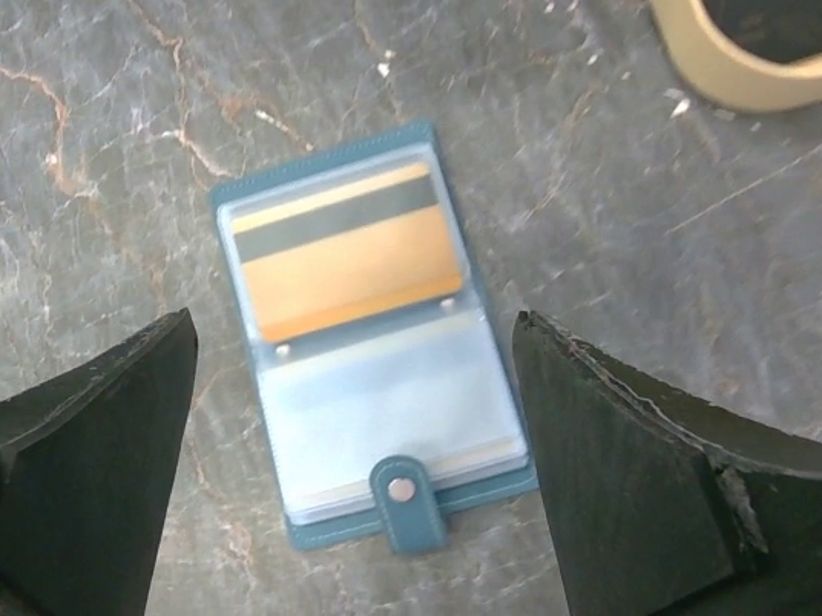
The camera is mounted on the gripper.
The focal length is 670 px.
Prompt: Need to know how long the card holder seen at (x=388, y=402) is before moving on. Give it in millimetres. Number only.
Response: 165

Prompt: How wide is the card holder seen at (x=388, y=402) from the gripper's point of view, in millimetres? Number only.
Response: 98

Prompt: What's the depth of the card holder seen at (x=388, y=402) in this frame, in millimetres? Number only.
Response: 259

